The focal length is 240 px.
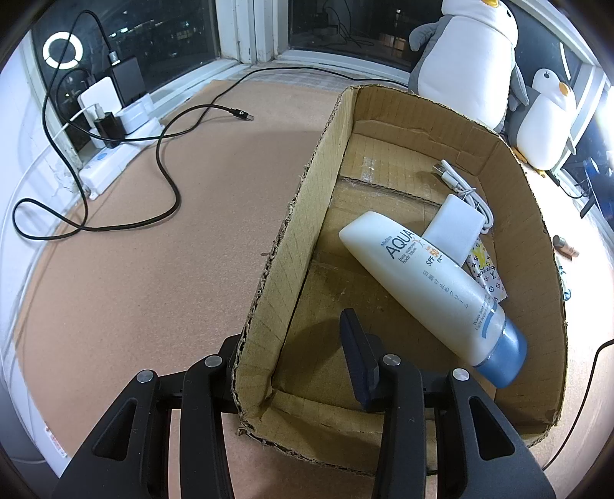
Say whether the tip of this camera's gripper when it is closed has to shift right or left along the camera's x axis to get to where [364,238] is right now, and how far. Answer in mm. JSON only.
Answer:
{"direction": "right", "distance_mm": 37}

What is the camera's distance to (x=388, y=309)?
13.2 cm

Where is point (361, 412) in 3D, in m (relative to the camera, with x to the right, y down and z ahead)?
(0.032, 0.084, 0.103)

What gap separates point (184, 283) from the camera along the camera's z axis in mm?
146

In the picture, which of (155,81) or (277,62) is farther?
(277,62)

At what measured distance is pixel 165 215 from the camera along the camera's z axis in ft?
0.560

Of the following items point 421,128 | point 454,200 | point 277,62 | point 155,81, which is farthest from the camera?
point 277,62

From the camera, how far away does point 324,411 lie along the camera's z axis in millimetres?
103

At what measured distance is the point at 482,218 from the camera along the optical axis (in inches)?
5.07

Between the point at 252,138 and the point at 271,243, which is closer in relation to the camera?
the point at 271,243

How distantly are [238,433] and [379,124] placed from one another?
0.281 m

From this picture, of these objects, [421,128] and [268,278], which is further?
[421,128]

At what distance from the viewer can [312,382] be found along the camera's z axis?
0.112 m

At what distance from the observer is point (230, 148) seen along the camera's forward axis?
0.706 ft

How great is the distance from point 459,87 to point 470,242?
11.06 inches

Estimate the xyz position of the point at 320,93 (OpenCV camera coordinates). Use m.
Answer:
(0.029, -0.238, 0.286)

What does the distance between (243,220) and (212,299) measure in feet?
0.205

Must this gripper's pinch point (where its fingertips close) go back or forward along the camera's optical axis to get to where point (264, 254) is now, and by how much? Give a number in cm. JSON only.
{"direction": "forward", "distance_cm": 2.7}

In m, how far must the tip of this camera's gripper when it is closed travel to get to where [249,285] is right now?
0.040

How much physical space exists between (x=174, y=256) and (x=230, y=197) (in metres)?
0.065

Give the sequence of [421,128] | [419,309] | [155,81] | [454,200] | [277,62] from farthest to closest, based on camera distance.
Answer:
[277,62] → [155,81] → [421,128] → [454,200] → [419,309]

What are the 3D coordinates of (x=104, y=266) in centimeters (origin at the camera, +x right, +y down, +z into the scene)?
(-16.6, 0.9, 14.8)

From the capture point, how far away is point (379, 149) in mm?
207

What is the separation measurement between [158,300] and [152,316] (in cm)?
1.2

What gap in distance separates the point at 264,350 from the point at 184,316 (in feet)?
0.247

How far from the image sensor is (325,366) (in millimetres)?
117

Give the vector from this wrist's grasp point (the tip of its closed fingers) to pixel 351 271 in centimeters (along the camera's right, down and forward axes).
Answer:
(3.2, -2.5, 1.3)
